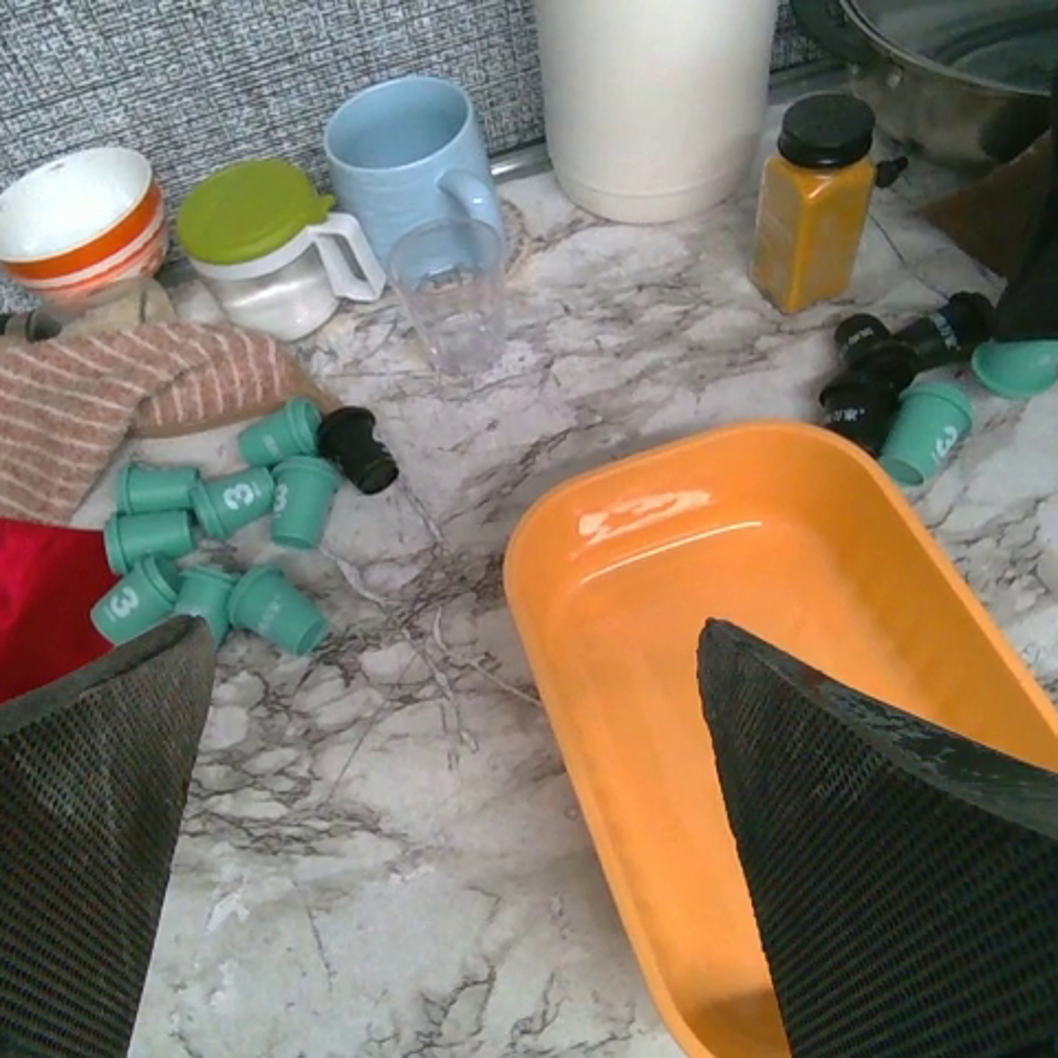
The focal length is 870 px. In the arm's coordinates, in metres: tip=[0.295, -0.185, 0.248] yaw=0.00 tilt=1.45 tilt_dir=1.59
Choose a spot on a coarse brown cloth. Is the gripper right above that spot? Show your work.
Coarse brown cloth: at (23, 424)
Spot straight below the gripper: (542, 893)
Error right in the picture ≈ -0.278 m
Error up in the picture ≈ 0.249 m
Picture right, in the arm's axes = (cos(yaw), sin(yaw)) = (cos(0.00), sin(0.00)) = (1.000, 0.000)
Picture up, in the arm's axes = (-sin(yaw), cos(yaw)) = (0.000, 1.000)
Move = error right * picture right + error up * picture up = -0.278 * (1.000, 0.000) + 0.249 * (0.000, 1.000) = (-0.278, 0.249) m
Goal = tip + move = (0.295, -0.185) + (-0.278, 0.249) = (0.017, 0.064) m
Distance to move = sqrt((-0.278)^2 + 0.249^2) = 0.373 m
Lined up (within 0.02 m)? 0.373 >= 0.02, so no
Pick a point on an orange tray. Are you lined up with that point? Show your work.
Orange tray: at (765, 527)
Spot straight below the gripper: (542, 893)
Error right in the picture ≈ 0.116 m
Error up in the picture ≈ 0.157 m
Picture right, in the arm's axes = (cos(yaw), sin(yaw)) = (cos(0.00), sin(0.00)) = (1.000, 0.000)
Picture up, in the arm's axes = (-sin(yaw), cos(yaw)) = (0.000, 1.000)
Move = error right * picture right + error up * picture up = 0.116 * (1.000, 0.000) + 0.157 * (0.000, 1.000) = (0.116, 0.157) m
Goal = tip + move = (0.295, -0.185) + (0.116, 0.157) = (0.411, -0.028) m
Distance to move = sqrt(0.116^2 + 0.157^2) = 0.195 m
Lined up (within 0.02 m)? 0.195 >= 0.02, so no
